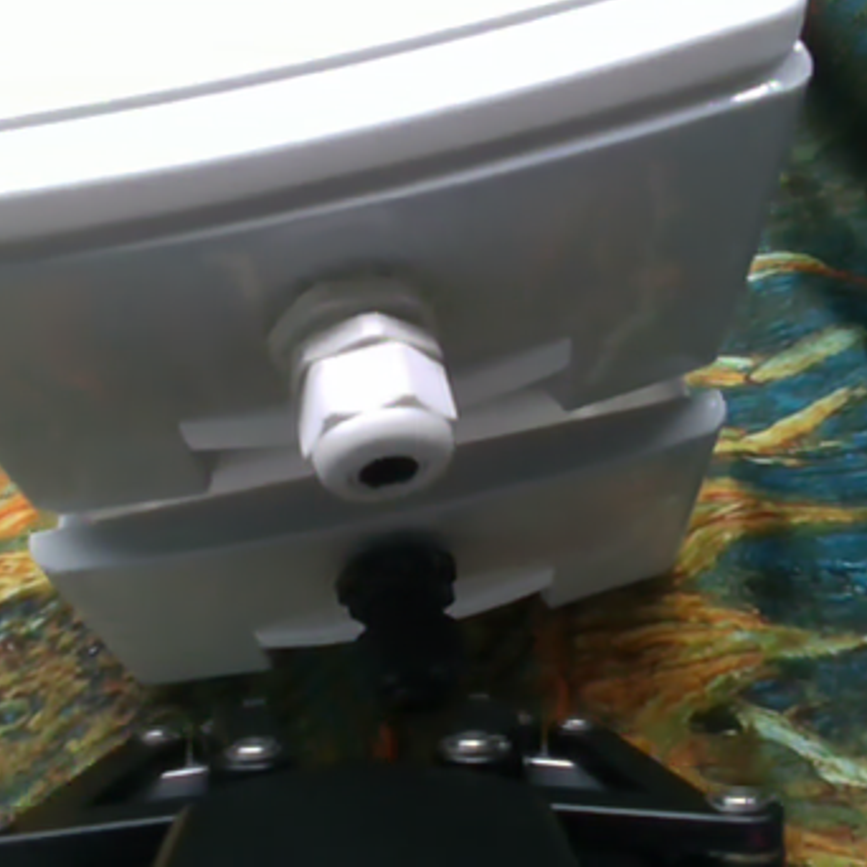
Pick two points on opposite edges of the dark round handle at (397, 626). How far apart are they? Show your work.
Real span ~ 2.5 cm
Edges: (361, 643), (453, 601)
Apparent span = sqrt((453 - 361)**2 + (643 - 601)**2) = 101 px
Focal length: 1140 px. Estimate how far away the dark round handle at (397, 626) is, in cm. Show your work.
Distance from the camera = focal length * real span / apparent span = 1140 * 2.5 / 101 = 28.2 cm
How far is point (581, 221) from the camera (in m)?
0.213
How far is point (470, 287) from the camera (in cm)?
22.0
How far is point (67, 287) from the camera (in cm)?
19.8
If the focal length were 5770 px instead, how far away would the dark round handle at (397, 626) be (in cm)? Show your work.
Distance from the camera = focal length * real span / apparent span = 5770 * 2.5 / 101 = 142.8 cm
